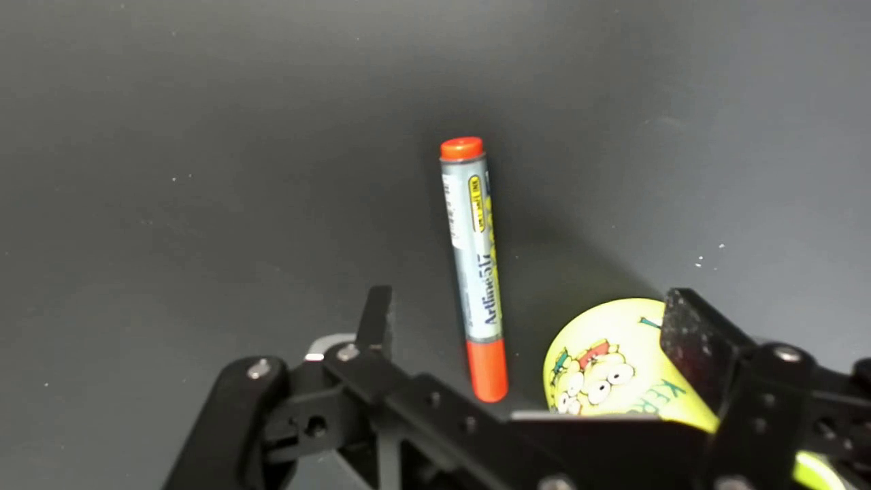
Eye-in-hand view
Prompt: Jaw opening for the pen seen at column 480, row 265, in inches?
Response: 0.7

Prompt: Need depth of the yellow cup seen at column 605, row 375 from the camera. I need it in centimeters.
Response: 20.2

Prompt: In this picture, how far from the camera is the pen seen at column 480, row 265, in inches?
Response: 8.6

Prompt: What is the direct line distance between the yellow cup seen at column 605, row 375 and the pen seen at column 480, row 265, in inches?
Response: 2.7

